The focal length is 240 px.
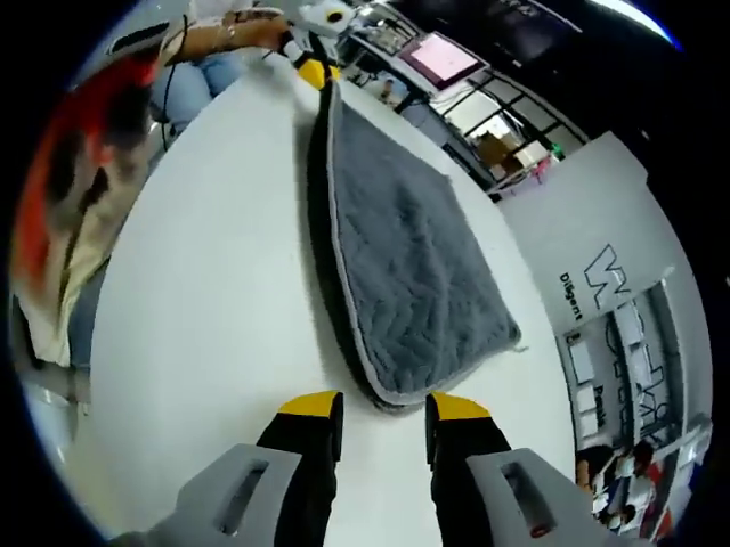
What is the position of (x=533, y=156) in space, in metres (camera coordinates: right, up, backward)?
(2.315, 1.932, -2.707)

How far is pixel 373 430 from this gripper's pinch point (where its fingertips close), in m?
0.041

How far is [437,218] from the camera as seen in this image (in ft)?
1.035

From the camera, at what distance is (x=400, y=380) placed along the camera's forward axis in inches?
6.12

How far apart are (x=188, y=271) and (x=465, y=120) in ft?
16.429

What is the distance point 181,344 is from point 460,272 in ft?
0.936

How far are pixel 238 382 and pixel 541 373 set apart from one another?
0.605m

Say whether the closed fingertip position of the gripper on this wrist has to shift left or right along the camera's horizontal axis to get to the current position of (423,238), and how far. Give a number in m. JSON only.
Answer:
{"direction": "right", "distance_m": 0.035}

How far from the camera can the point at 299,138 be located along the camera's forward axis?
22.0cm

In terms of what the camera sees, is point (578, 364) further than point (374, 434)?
Yes

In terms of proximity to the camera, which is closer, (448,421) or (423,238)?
(448,421)

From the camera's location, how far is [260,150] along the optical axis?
0.569ft

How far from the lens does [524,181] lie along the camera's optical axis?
2.128 metres

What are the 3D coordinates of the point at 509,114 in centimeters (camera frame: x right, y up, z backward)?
(225.0, 295.5, -294.5)

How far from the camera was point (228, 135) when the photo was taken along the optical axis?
6.04 inches

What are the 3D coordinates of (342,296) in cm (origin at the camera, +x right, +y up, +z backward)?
(-2.6, -0.8, -16.9)

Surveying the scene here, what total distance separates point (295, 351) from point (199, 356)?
0.056m

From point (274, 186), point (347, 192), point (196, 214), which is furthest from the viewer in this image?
point (347, 192)

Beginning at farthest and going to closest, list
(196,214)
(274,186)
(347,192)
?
(347,192) > (274,186) > (196,214)

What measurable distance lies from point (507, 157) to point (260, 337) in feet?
11.276

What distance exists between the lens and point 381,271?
0.191 metres

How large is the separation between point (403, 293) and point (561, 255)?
8.872ft

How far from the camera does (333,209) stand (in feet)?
0.564

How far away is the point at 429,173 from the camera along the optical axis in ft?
1.327

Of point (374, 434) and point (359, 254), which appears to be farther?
point (359, 254)

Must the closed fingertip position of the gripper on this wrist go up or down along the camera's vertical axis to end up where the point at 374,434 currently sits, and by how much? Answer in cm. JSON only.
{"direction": "down", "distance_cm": 4.1}

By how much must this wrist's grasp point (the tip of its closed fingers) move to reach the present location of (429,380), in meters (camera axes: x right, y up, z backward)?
(0.027, -0.016, -0.042)
